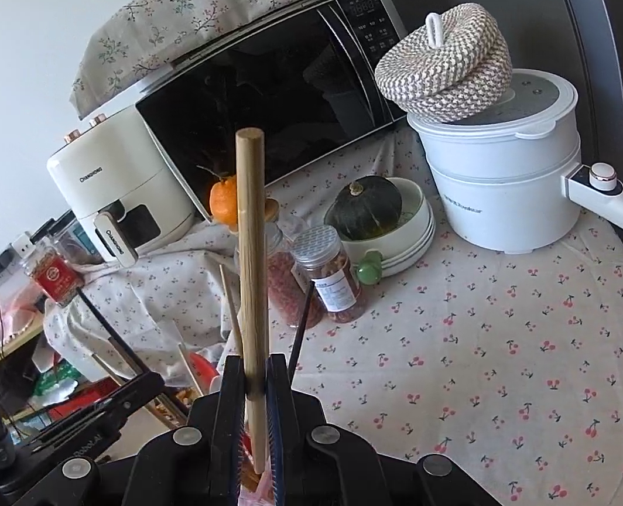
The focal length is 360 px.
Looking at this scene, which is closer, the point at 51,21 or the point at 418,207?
the point at 418,207

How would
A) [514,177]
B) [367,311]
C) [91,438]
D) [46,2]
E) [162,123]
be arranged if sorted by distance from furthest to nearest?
1. [46,2]
2. [162,123]
3. [367,311]
4. [514,177]
5. [91,438]

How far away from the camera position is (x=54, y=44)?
24.93 inches

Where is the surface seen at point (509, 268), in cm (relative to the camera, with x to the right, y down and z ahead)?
(25.4, 1.6, 41.3)

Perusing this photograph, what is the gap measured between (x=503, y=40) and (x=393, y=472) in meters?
0.410

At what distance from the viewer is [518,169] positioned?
0.338m

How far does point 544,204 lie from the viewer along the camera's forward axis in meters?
0.356

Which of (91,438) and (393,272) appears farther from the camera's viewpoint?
(393,272)

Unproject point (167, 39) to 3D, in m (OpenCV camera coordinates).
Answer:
(-0.197, -0.319, 0.432)

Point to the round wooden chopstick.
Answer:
[251, 260]

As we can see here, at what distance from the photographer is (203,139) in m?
0.547

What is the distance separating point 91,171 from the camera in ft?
1.866

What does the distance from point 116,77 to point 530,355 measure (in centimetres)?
63.1

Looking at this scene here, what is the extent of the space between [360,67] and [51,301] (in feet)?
2.809

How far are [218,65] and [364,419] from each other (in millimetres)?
525

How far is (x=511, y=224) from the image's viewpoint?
388 mm

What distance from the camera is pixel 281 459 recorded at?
0.075m

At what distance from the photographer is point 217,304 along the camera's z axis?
2.307ft
